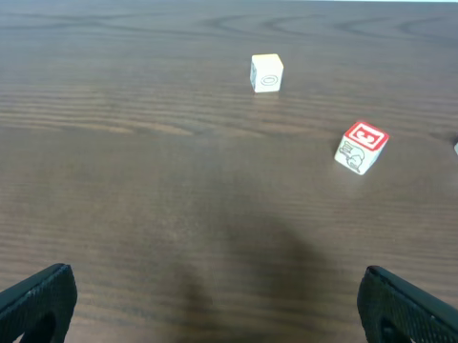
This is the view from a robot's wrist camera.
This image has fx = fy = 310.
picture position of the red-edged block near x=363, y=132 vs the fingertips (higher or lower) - higher
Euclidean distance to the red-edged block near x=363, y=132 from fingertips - 0.229 metres
